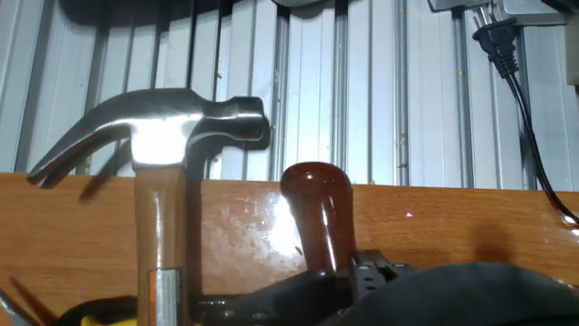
Operator: What depth would a depth sensor at the camera report for the spot at pixel (121, 228)?
Robot: 28.6 centimetres.
Operator: Need depth of the spot at pixel (378, 49) from the camera.
Robot: 31.5 centimetres.
Operator: Along the viewing direction, how far away is the spot at pixel (513, 130)?
Robot: 29.9 centimetres.
Operator: How far is the spot at pixel (539, 37) from where the picture was taken?
Robot: 31.5 centimetres.
Operator: How much is the distance from the spot at pixel (121, 228) to the spot at pixel (112, 152)?
Robot: 5.6 centimetres.
Operator: How far do you reckon the spot at pixel (539, 37) is from the spot at pixel (118, 152)?
Robot: 32.7 centimetres.
Operator: For this image, determine the depth of the spot at pixel (112, 152).
Robot: 30.1 centimetres.
